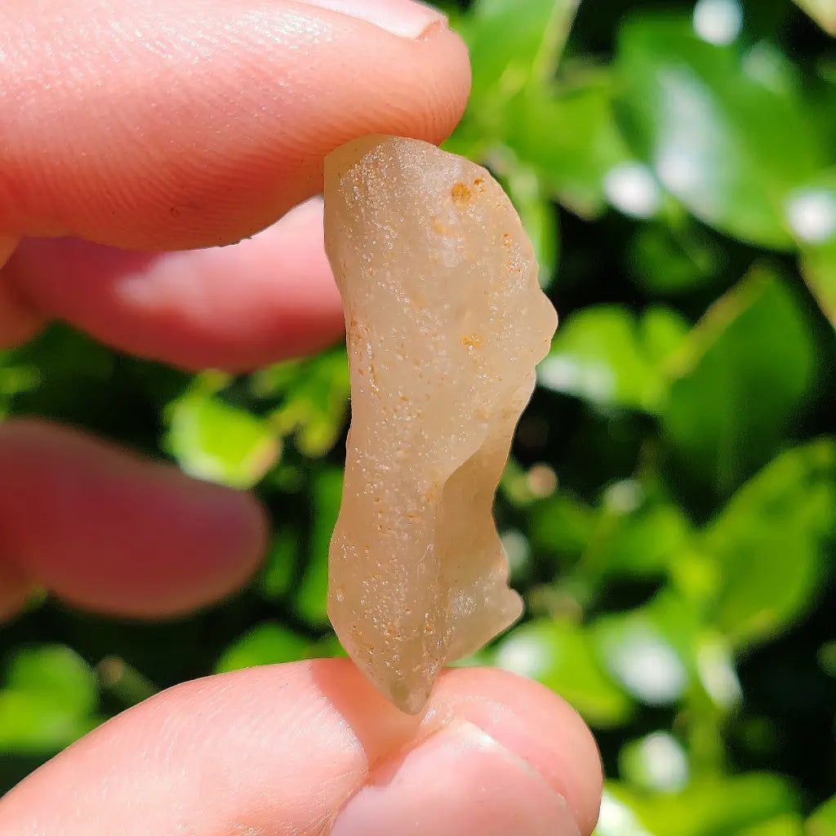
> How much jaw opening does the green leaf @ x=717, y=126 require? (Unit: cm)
Approximately 2.4 cm
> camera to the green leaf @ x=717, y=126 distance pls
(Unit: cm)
Approximately 20.4 cm
